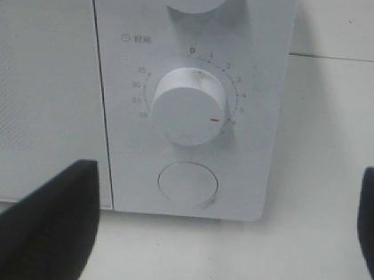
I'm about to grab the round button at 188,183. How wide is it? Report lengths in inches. ~1.4 in.
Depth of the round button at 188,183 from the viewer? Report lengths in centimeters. ~26.4 cm.
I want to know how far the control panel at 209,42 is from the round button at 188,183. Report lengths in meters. ~0.095 m.
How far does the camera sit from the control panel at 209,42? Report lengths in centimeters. ~21.4 cm.
